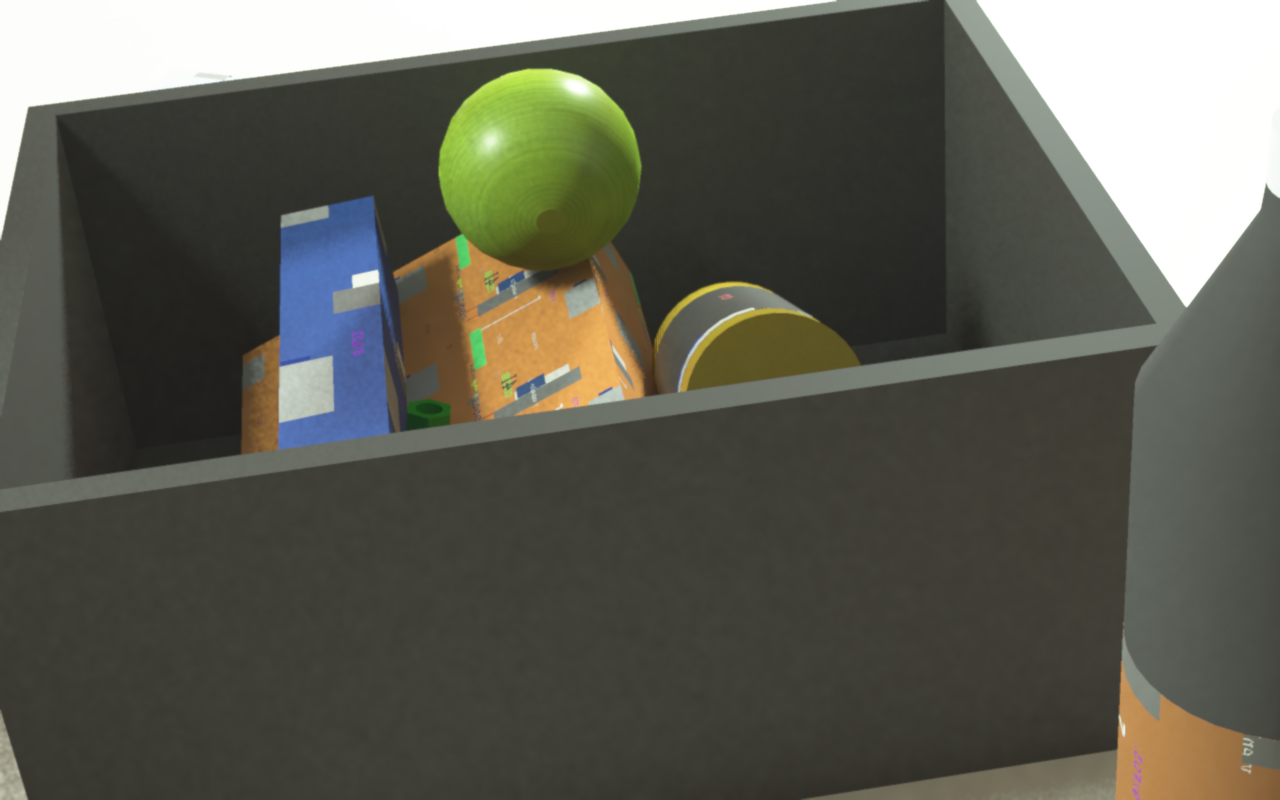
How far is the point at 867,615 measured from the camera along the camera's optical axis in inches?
30.22

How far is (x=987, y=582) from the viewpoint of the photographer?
0.77 metres

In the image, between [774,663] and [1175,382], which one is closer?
[1175,382]

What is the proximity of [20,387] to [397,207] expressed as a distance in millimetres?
240

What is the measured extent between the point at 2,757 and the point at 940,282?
0.46 m

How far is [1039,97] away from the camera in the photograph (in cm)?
87.9

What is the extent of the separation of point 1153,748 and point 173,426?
54.2 centimetres

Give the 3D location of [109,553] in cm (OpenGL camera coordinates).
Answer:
(-16.6, -4.8, -71.2)

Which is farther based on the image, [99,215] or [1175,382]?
[99,215]

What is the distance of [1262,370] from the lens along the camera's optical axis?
0.55 m

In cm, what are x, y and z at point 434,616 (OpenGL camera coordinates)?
(-6.7, -7.1, -74.3)

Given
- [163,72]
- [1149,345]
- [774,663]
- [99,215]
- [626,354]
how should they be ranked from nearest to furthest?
1. [1149,345]
2. [774,663]
3. [626,354]
4. [99,215]
5. [163,72]

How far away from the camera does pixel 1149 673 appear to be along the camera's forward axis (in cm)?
61.1

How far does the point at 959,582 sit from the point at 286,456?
0.23m

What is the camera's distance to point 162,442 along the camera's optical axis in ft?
3.38

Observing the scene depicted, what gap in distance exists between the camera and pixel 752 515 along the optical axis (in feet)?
2.42

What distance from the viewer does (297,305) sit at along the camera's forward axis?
34.14 inches

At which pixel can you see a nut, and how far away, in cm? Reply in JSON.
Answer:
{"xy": [427, 414], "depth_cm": 84.4}
